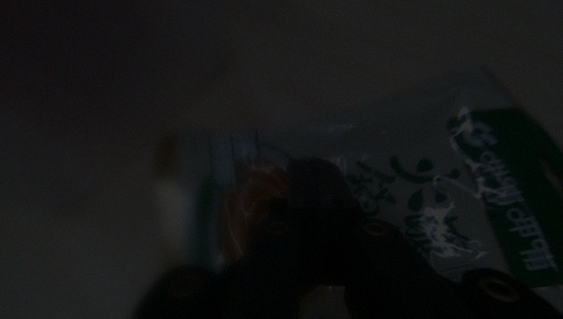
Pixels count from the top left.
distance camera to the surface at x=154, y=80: 16.1 centimetres
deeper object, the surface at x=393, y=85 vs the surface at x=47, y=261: the surface at x=393, y=85
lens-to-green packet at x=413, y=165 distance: 12.2 centimetres
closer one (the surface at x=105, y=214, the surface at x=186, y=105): the surface at x=105, y=214
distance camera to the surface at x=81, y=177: 14.1 centimetres
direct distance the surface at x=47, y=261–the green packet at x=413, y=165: 16.6 centimetres
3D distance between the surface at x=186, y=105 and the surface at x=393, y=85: 11.3 centimetres
